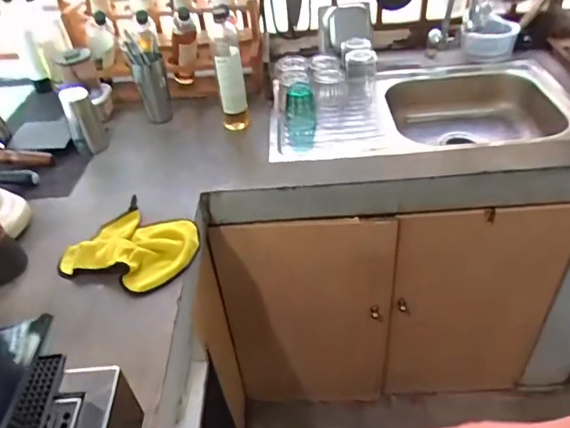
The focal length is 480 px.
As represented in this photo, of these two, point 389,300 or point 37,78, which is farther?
point 37,78

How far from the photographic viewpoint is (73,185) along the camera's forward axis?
1147mm

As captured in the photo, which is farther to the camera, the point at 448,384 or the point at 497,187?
the point at 448,384

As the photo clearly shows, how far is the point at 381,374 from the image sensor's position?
4.509 ft

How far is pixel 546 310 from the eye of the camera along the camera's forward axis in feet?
4.099

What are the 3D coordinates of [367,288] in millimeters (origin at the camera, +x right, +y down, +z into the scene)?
(203, 186, 1183)

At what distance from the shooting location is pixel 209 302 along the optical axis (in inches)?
47.36

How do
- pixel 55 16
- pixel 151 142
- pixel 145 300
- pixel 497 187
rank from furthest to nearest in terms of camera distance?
pixel 55 16 > pixel 151 142 > pixel 497 187 > pixel 145 300

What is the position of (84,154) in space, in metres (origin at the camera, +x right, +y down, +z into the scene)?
(-0.477, -0.141, 1.136)

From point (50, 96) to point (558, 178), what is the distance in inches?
54.82

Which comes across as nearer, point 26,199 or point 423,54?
point 26,199

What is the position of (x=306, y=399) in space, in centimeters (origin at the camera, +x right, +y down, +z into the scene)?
(6.4, 53.9, 138.9)

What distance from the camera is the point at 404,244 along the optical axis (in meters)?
1.092

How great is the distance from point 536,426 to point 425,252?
71.6 centimetres

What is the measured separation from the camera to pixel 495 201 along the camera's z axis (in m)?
1.021

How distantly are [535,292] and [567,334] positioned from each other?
8.35 inches

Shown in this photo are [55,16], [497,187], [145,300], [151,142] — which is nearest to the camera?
[145,300]

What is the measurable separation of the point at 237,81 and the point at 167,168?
26.4cm

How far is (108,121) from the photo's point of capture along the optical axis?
1226mm

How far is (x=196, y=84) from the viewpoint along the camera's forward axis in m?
1.356

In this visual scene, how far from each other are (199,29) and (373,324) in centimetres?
95.9

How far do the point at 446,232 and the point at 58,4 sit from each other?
1229mm

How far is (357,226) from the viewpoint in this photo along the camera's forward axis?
1.047 meters
